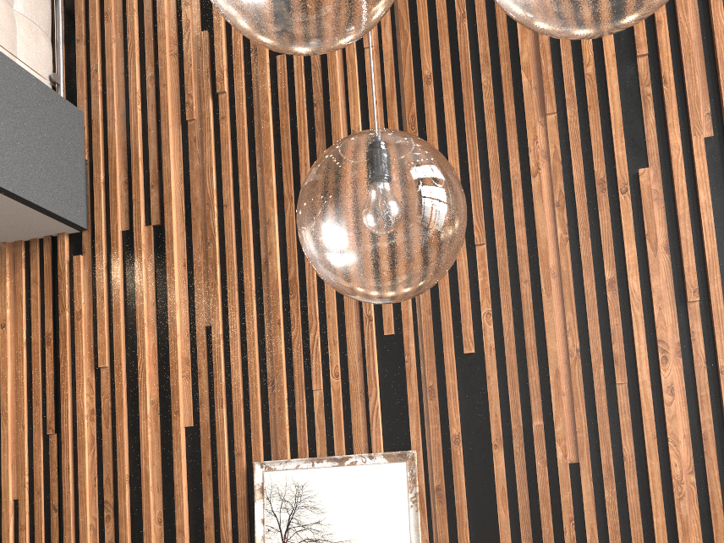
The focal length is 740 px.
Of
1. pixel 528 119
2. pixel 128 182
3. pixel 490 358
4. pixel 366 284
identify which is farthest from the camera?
pixel 128 182

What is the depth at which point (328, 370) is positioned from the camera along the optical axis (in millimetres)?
3244

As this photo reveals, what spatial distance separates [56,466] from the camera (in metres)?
3.47

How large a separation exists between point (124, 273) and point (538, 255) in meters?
1.95

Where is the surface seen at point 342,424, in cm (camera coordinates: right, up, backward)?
(-9, -66, -315)

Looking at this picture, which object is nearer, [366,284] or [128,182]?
[366,284]

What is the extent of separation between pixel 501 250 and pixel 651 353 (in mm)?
736

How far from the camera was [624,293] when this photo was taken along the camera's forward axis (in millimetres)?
3003

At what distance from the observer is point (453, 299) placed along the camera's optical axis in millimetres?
3179

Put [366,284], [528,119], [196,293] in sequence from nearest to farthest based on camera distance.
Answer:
[366,284] → [528,119] → [196,293]

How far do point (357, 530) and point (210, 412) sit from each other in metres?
0.89

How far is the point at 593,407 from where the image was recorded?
2.92m

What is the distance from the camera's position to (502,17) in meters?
3.42

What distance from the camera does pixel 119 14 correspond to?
3.98 m

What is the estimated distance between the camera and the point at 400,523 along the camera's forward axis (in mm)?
2934

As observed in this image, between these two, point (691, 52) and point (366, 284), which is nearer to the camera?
point (366, 284)

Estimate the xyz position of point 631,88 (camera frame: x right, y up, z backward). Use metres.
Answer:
(1.11, 0.74, -3.21)

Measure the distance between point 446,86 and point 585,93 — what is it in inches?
23.2

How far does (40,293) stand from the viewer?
3.73 m

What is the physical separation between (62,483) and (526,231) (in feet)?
8.02

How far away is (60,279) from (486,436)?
7.21 ft

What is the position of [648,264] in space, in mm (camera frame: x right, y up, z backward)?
(1150, 27, -3004)

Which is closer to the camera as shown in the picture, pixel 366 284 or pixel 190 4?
pixel 366 284
